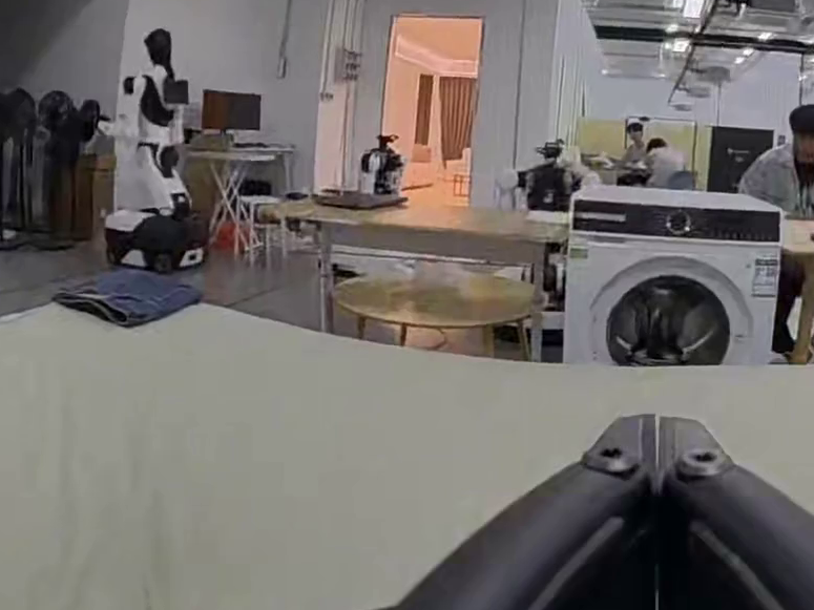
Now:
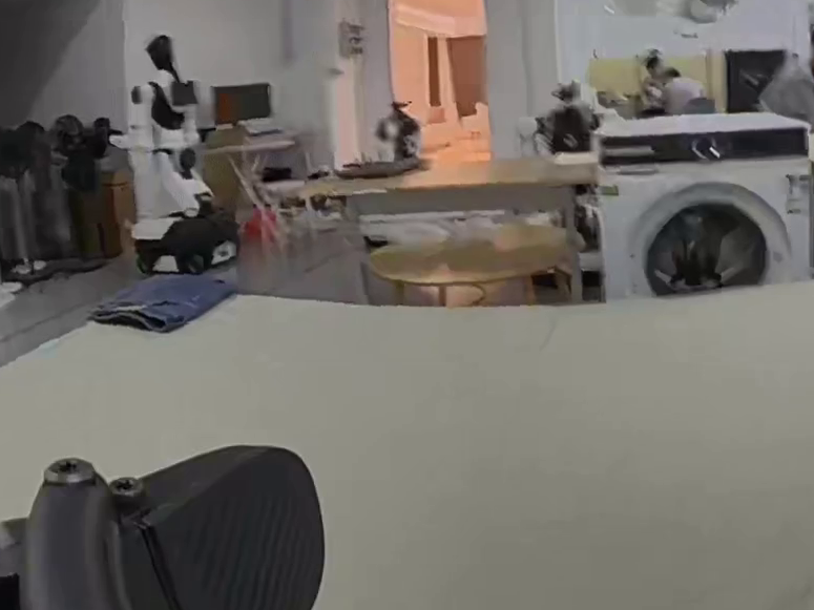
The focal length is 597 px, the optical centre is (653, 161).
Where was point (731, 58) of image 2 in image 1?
[718, 133]
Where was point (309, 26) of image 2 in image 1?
[308, 46]
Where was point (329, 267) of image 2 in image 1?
[294, 289]
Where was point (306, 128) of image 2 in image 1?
[290, 147]
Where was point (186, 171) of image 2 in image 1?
[167, 169]
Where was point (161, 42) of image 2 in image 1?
[160, 36]
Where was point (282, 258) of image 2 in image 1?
[249, 273]
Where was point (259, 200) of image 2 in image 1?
[235, 210]
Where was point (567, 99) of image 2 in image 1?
[551, 156]
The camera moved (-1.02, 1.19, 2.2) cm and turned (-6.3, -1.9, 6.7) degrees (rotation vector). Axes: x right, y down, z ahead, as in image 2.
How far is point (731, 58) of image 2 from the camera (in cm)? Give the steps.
In image 1: (718, 133)
Lens distortion: small
With the camera's turn undone = (718, 133) rotated by (6.3, 1.9, -6.7) degrees = (731, 58)
Parallax in x = 731 − 731 = 0 px, too small to triangulate
Depth ≈ 843.7 cm
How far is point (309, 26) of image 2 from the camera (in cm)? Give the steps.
In image 1: (308, 46)
Lens distortion: too large to triangulate
Depth ≈ 565.0 cm
